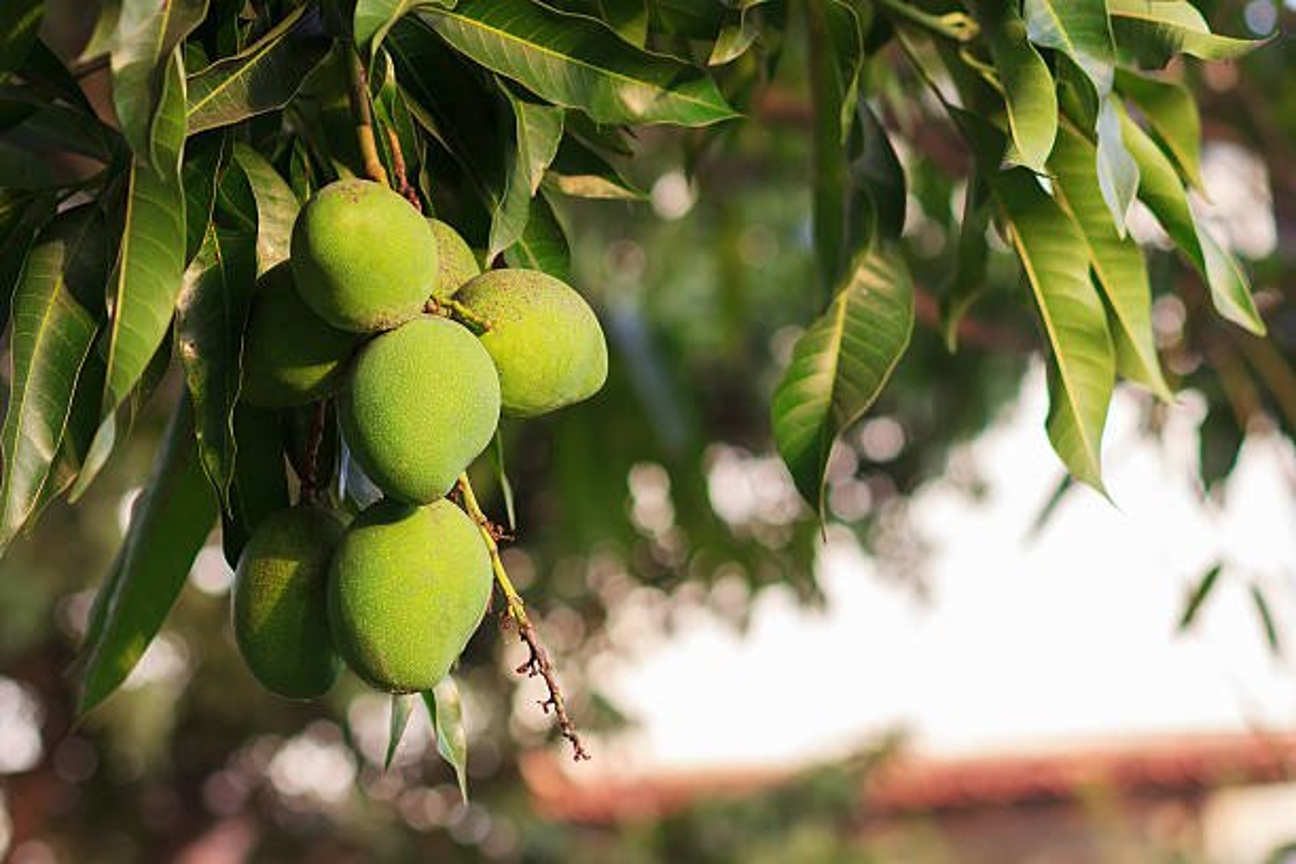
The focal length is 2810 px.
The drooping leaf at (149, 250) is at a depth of 1.32 m.
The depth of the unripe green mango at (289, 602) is 1.38 m.
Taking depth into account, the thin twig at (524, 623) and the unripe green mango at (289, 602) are 0.12 m apart.
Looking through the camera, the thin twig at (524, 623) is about 1.37 m away.
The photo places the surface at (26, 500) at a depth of 1.34 m.
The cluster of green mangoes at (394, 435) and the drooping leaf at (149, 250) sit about 0.15 m from each other.
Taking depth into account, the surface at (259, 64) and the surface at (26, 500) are 0.24 m apart.
